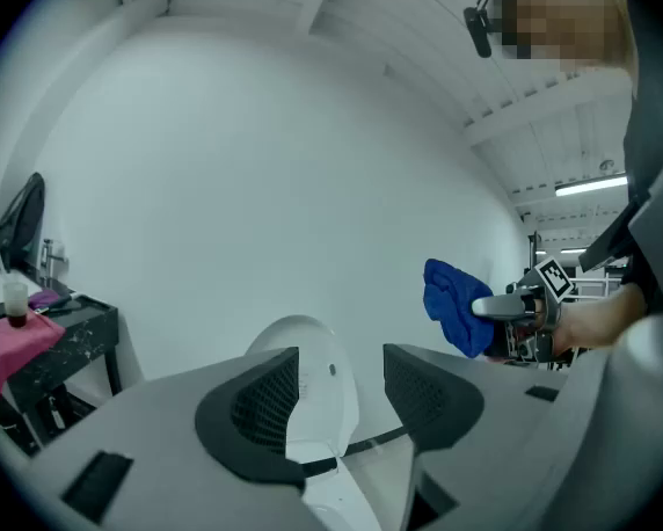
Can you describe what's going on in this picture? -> A wide-angle view from a gripper looks past its two dark, textured finger pads toward a white toilet with its lid up against a plain wall. On the right, a person's hand is at another gripper device that holds a cloth. On the left there is a dark marble-patterned counter with a faucet and a few items on it.
Which of the two, the spot at [408, 175] or the toilet lid @ [310, 388], is further from the camera? Answer in a sentence. -> The spot at [408, 175] is farther.
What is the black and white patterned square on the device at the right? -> It is a printed square marker, like the fiducial tags used for tracking.
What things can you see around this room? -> I can see a toilet, a dark counter with a faucet, a cup, some cloths, a person with a gripper device, and ceiling lights.
The spot at [364, 220] and the spot at [325, 337]: which of them is farther from the lens? Answer in a sentence. -> That would be the spot at [364, 220].
What distance separates the blue cloth @ [457, 305] from the camera? [cm] Tell me briefly. -> Close to 19.6 centimetres.
